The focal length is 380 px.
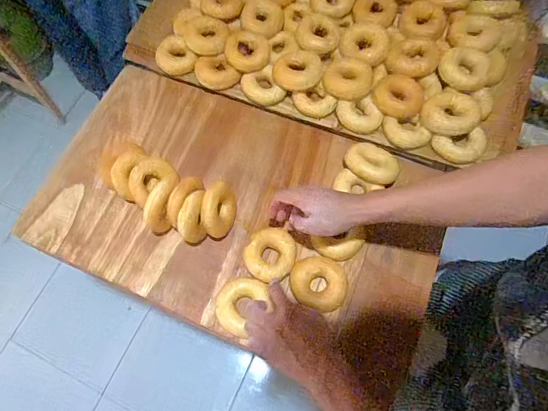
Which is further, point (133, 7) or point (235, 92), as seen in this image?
point (133, 7)

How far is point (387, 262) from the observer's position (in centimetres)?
66.7

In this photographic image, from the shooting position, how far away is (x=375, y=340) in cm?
57.4

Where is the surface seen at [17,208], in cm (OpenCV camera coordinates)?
(-125.3, 1.5, 173.1)

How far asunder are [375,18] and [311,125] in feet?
0.860

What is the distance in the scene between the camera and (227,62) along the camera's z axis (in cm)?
74.7

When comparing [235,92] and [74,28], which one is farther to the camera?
[74,28]

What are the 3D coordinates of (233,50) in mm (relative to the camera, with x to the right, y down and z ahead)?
(-82, -313, 744)

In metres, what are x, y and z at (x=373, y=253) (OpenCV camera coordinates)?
(0.170, 0.083, 0.669)

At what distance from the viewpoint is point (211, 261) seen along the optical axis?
64.7 centimetres

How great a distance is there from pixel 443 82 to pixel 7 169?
1.870 meters

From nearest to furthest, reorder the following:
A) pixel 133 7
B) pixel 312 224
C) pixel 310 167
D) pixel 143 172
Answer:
pixel 312 224 → pixel 143 172 → pixel 310 167 → pixel 133 7

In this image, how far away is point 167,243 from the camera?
65.1 centimetres

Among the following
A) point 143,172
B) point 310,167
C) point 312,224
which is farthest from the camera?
point 310,167

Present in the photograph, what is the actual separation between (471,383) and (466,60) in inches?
22.79

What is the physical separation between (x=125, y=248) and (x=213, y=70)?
0.391 metres

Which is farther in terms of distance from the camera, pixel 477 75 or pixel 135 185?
pixel 477 75

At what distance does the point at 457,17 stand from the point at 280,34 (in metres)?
0.363

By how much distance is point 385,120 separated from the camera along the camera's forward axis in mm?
720

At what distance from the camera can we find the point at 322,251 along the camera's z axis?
641 millimetres

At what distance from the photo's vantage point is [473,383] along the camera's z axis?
53.4 cm

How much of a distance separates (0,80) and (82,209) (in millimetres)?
1323

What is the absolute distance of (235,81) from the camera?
0.747 metres
